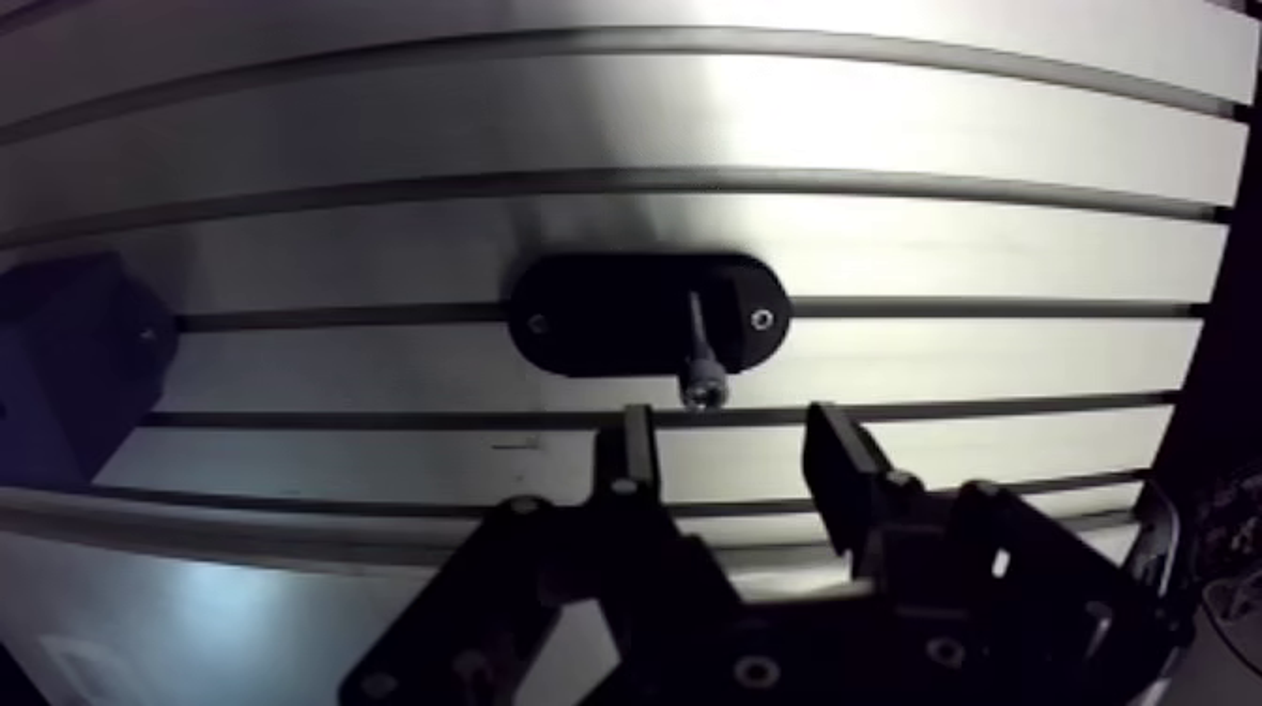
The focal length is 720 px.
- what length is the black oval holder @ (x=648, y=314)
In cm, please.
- Roughly 10.5 cm at its longest.
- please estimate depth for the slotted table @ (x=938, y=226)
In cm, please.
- Around 25.1 cm.
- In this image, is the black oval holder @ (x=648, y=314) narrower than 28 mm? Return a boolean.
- False
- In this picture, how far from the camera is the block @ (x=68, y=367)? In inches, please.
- 8.9 in.
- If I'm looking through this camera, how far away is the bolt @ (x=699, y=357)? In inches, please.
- About 9.1 in.
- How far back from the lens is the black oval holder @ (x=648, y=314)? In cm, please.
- 25.7 cm from the camera.
